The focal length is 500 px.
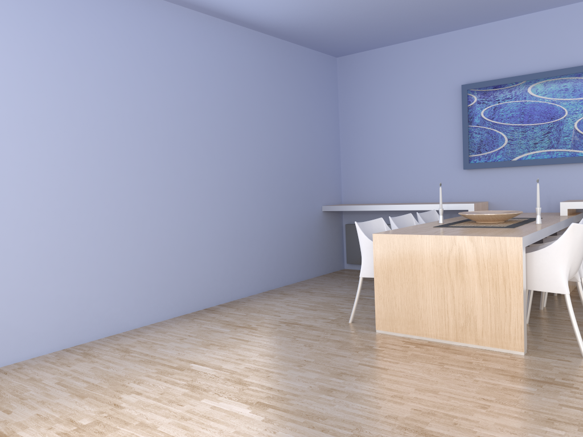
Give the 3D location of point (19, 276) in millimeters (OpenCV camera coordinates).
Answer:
(-1798, 385, 3331)

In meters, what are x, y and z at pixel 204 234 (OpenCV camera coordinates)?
(-0.80, 0.14, 4.62)

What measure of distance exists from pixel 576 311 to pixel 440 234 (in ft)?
5.09

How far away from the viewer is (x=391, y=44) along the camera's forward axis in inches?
231

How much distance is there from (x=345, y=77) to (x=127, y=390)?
187 inches

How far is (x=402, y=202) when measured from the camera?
5.98 metres

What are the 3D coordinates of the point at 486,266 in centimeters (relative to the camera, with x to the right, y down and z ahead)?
(121, 30, 314)

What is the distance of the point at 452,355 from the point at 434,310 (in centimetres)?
36

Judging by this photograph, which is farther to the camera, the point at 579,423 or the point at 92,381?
the point at 92,381

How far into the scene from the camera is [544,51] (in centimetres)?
495

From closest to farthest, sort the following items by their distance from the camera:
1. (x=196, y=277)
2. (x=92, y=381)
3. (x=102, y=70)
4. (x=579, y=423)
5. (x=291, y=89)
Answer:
(x=579, y=423), (x=92, y=381), (x=102, y=70), (x=196, y=277), (x=291, y=89)

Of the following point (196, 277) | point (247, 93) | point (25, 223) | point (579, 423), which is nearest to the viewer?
point (579, 423)

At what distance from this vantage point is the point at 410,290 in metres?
3.47

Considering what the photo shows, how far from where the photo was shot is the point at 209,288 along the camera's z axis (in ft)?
15.3

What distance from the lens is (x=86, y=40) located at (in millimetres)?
3706

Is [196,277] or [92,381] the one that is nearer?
[92,381]

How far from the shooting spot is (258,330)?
3.84m

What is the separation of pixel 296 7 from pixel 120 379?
3434 millimetres

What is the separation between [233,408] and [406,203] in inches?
146

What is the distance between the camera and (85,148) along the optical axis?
3.70 meters

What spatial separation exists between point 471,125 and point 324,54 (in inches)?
78.5

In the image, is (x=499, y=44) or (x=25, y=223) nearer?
(x=25, y=223)

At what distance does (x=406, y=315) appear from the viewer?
350 cm
